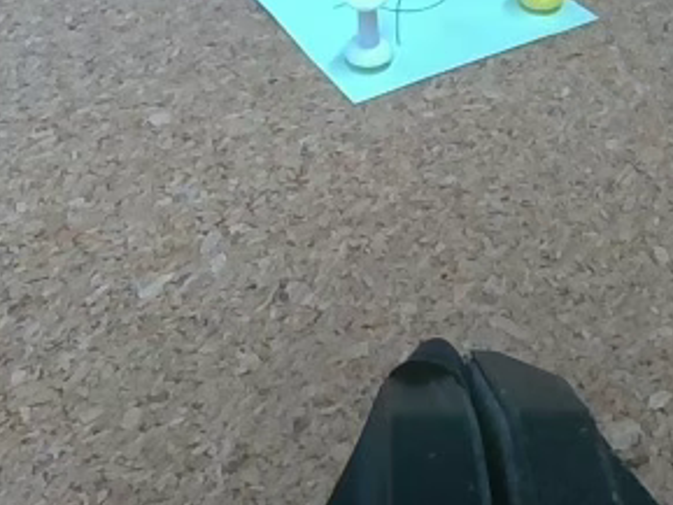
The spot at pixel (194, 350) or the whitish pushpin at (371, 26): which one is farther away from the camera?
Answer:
The whitish pushpin at (371, 26)
